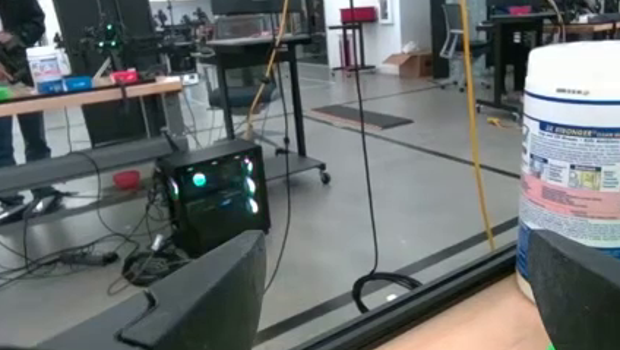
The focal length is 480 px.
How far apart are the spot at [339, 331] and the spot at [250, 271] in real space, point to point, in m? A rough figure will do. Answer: Around 0.3 metres
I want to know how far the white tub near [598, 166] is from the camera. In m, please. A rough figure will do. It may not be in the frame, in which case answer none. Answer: Around 0.3 metres
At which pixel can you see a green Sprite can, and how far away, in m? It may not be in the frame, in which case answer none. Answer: none
